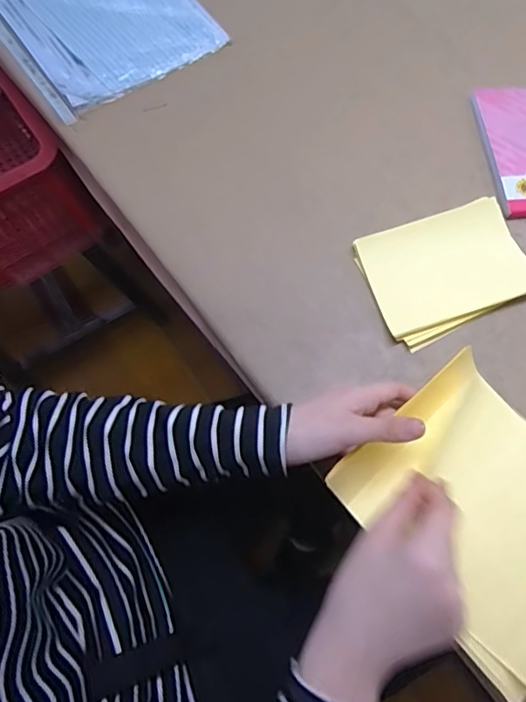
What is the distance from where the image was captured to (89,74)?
0.588 metres

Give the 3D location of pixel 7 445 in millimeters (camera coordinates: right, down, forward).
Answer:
(-176, 62, 412)

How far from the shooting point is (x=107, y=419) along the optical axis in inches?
16.46

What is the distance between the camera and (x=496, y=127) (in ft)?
1.707

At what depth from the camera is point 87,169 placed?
0.579 meters

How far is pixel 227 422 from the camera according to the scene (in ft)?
1.331

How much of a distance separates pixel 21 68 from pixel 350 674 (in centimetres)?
66.4

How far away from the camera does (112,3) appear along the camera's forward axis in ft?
2.076

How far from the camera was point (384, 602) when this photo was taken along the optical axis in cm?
32.9

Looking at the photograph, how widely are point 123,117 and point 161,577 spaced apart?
0.473 m

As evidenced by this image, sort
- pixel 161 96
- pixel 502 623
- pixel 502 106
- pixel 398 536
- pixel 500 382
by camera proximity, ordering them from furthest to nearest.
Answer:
pixel 161 96 → pixel 502 106 → pixel 500 382 → pixel 502 623 → pixel 398 536

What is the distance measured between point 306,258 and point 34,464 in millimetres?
287

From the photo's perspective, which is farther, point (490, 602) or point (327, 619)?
point (490, 602)

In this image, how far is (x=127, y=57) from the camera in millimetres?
593

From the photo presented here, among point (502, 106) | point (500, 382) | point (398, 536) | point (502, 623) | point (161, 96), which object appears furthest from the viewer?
point (161, 96)

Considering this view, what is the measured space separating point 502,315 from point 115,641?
42.8 centimetres

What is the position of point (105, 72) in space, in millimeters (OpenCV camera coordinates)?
(-178, -323, 589)

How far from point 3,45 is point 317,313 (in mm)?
487

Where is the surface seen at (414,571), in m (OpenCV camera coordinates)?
(0.095, 0.131, 0.324)

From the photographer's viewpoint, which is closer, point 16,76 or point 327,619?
point 327,619

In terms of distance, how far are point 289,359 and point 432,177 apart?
263mm

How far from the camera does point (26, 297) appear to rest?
51.50 inches

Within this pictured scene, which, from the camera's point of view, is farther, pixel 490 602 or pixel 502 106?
pixel 502 106
